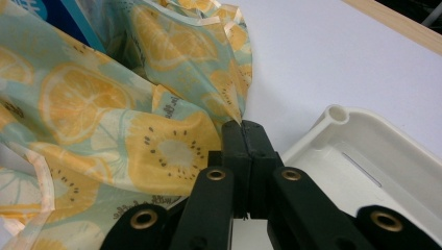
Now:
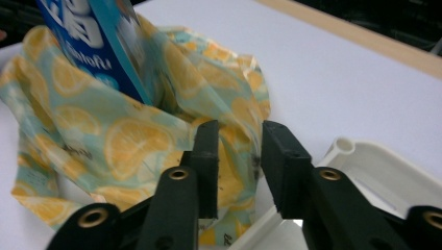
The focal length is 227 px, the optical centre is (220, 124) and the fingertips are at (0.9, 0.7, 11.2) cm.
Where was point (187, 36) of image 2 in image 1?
out of view
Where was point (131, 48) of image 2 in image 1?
out of view
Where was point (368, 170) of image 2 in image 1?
[357, 144]
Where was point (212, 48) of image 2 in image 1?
out of view
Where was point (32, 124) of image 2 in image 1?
out of view
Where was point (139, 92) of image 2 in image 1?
[79, 26]
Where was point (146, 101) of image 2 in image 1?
[93, 42]
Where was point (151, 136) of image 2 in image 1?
[104, 91]
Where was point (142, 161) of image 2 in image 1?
[97, 124]
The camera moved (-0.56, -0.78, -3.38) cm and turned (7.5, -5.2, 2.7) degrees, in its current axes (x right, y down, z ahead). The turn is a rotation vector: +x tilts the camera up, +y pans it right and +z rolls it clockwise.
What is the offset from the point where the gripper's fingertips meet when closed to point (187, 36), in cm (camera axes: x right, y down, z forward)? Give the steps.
In image 1: out of view, so can't triangulate
Depth by eye ≈ 32.3 cm
Right of the camera = (x − centre x) × depth ÷ focal length = (187 − 220) × 32.3 ÷ 227 = -4.7 cm
Down from the camera = (y − centre y) × depth ÷ focal length = (36 − 124) × 32.3 ÷ 227 = -12.5 cm
From the fingertips = (right, down, depth) − fingertips = (-4.7, -12.5, 32.3) − (0.9, 0.7, 11.2) = (-5.6, -13.2, 21.1) cm
Would closing now pinch that exact spot? no
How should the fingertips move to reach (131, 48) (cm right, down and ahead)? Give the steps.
In image 1: out of view, so can't triangulate
Depth by eye ≈ 13.2 cm
Right of the camera = (x − centre x) × depth ÷ focal length = (131 − 220) × 13.2 ÷ 227 = -5.2 cm
Down from the camera = (y − centre y) × depth ÷ focal length = (48 − 124) × 13.2 ÷ 227 = -4.4 cm
From the fingertips = (right, down, depth) − fingertips = (-5.2, -4.4, 13.2) − (0.9, 0.7, 11.2) = (-6.1, -5.1, 2.0) cm
Would closing now pinch that exact spot? no
